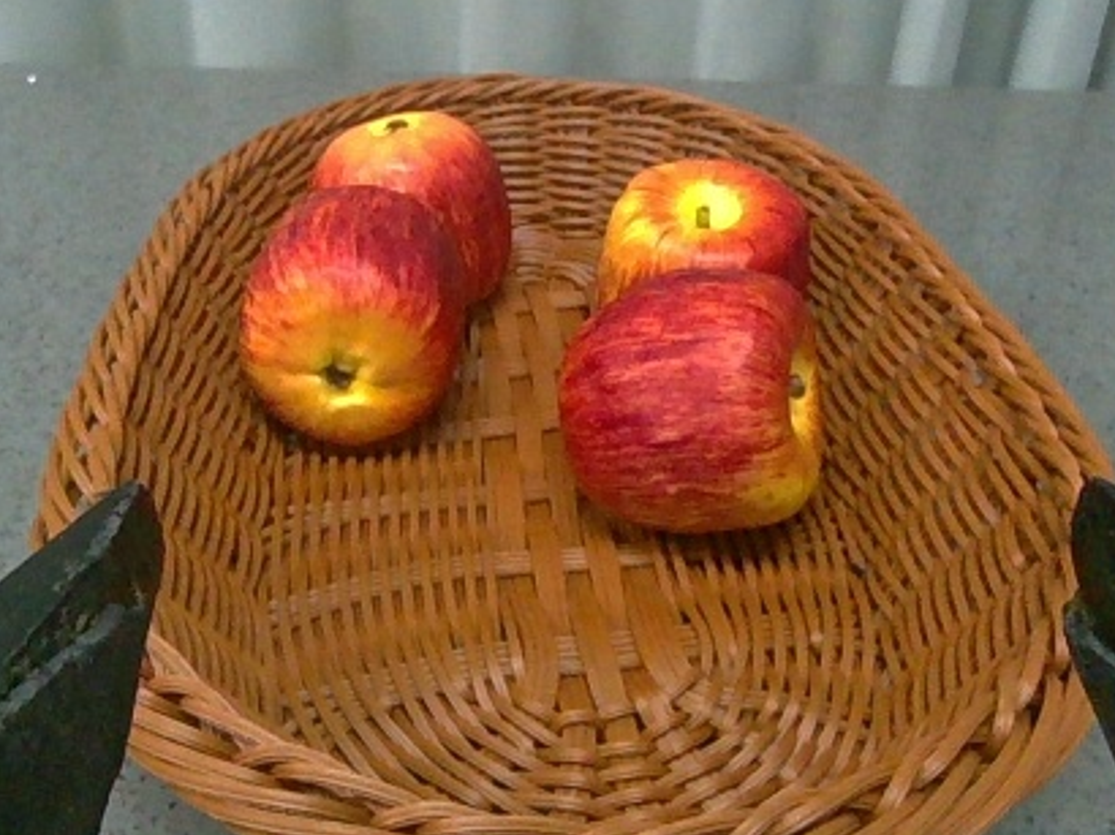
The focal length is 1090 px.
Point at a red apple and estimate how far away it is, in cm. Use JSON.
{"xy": [425, 153], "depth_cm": 35.6}
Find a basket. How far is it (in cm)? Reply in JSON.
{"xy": [441, 684], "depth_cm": 25.0}
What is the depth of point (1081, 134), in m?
0.583
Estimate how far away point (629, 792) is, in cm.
22.7
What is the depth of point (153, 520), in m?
0.100
